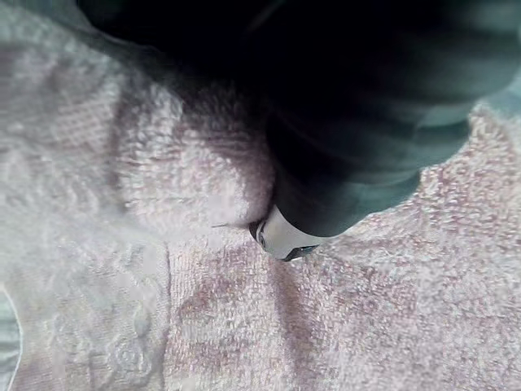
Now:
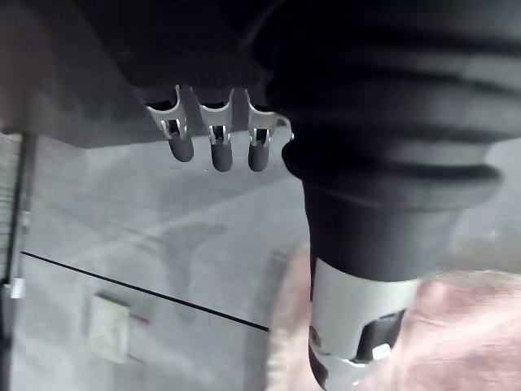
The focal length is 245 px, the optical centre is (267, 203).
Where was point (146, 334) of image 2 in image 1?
out of view
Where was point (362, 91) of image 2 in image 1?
on the gripper
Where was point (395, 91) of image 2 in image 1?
on the gripper
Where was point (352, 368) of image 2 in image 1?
moved
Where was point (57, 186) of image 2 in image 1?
out of view
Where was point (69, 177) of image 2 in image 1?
out of view
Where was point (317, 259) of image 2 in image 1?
on the gripper
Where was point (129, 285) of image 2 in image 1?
out of view
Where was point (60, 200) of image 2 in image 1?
out of view
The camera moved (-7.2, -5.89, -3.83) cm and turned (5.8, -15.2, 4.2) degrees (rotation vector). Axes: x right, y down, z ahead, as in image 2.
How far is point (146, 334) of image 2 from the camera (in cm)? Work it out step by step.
In image 1: out of view, so can't triangulate
Depth ≈ 30.1 cm
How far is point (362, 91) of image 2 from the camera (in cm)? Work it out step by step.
In image 1: it moves with the camera, so can't triangulate
Depth ≈ 4.8 cm
